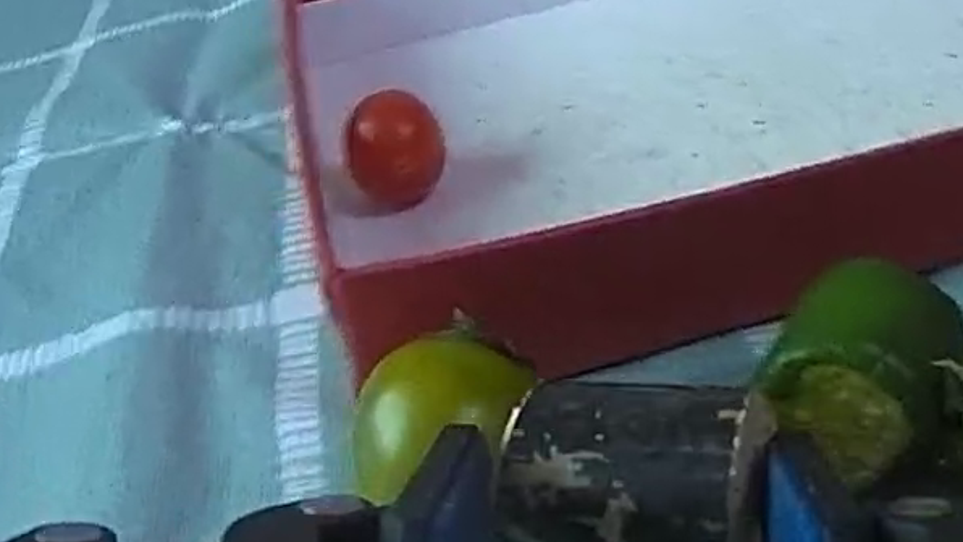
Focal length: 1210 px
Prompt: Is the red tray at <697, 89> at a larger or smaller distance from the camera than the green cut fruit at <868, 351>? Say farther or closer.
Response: farther

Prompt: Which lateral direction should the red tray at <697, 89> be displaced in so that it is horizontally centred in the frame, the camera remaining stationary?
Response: left

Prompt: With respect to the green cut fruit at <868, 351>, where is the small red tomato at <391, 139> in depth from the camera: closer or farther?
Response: farther

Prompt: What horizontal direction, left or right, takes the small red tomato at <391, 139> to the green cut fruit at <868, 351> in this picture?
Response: right

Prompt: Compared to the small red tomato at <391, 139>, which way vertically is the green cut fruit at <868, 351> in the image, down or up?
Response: down

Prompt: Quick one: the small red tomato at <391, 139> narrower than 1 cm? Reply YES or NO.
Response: NO

